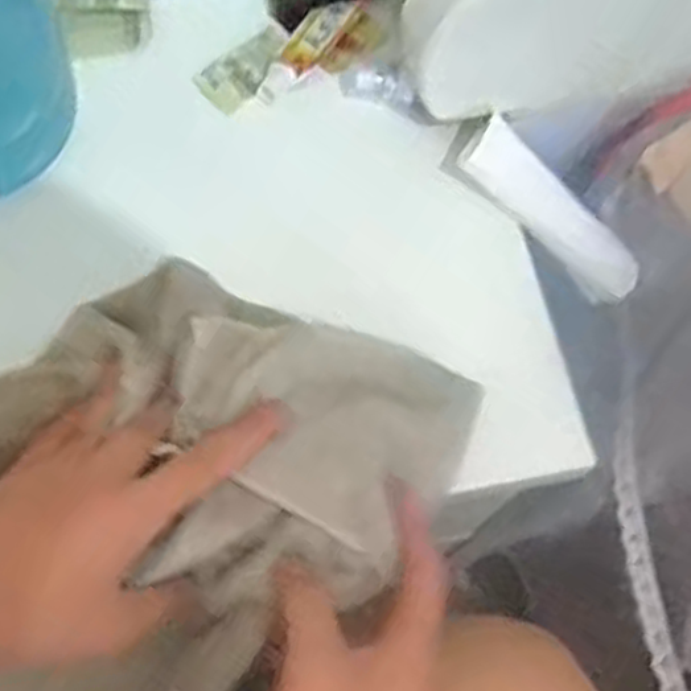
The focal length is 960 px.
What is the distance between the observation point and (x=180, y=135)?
57.1 cm

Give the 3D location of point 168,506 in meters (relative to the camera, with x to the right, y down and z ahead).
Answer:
(-0.081, 0.073, 0.427)

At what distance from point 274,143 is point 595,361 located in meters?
0.243

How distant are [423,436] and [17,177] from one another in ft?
0.876

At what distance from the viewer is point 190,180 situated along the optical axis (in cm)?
57.5

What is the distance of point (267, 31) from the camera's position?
606 mm

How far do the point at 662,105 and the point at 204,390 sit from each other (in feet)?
1.073

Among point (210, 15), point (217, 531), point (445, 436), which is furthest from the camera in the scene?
point (210, 15)

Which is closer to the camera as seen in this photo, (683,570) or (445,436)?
(445,436)

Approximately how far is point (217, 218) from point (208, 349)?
0.148 metres

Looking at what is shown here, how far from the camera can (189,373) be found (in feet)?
1.491

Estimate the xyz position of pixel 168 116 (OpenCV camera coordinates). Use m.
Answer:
(-0.104, -0.134, 0.568)

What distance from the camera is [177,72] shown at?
57.8cm

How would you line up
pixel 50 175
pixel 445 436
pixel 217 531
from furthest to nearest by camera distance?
pixel 50 175 > pixel 445 436 > pixel 217 531

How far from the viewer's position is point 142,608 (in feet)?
1.360

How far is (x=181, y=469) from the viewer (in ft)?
1.423

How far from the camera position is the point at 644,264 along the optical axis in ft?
1.904

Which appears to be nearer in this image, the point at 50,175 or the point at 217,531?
the point at 217,531

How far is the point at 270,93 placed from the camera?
1.903ft

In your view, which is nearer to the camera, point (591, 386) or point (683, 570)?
point (683, 570)

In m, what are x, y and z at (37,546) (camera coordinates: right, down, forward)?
(-0.134, 0.087, 0.404)

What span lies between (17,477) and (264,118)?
0.268 m

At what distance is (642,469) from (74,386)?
335 mm
